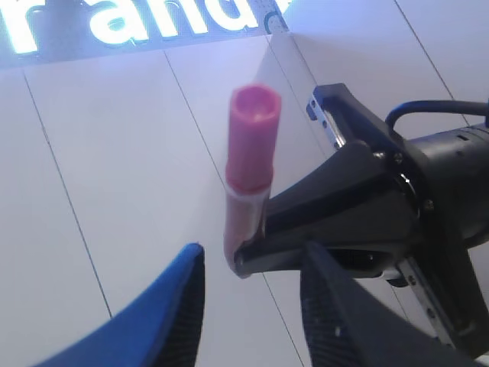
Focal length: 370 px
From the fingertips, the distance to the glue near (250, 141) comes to 2.1 inches.
